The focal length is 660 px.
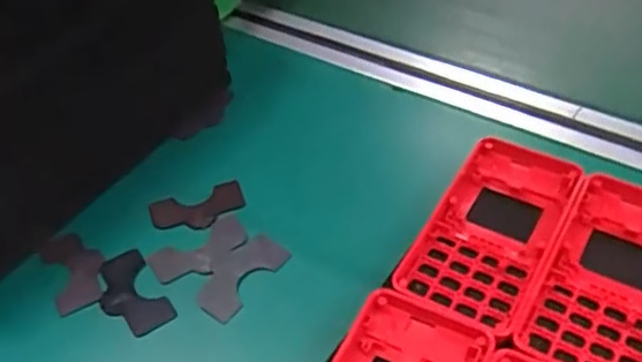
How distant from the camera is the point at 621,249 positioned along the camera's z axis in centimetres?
35.3

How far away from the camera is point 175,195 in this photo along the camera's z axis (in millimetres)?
405

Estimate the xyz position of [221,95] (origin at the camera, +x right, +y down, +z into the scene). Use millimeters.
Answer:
(-74, -64, 488)

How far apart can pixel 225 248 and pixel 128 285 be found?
0.056 m

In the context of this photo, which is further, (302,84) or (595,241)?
(302,84)

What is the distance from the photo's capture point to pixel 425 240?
34.9 cm

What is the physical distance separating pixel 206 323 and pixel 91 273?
77 millimetres

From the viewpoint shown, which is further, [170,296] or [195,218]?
[195,218]

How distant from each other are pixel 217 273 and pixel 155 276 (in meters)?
0.035

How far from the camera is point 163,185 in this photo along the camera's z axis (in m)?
0.409

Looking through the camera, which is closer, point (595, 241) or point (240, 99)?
point (595, 241)

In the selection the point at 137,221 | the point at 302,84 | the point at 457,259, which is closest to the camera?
the point at 457,259

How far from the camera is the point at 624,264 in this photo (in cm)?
34.9

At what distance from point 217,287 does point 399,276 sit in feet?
0.329

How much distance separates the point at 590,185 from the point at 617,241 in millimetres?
33

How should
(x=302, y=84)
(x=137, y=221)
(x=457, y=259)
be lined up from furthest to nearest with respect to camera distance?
(x=302, y=84) → (x=137, y=221) → (x=457, y=259)

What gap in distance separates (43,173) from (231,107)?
0.511ft

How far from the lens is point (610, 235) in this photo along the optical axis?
0.351 m

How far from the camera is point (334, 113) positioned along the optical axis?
1.476 feet

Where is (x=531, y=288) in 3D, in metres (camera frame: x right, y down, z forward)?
(0.103, 0.053, 0.321)

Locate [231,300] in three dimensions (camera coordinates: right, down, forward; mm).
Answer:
(-48, 64, 351)

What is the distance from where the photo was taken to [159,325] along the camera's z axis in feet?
1.136

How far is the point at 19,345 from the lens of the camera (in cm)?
34.3
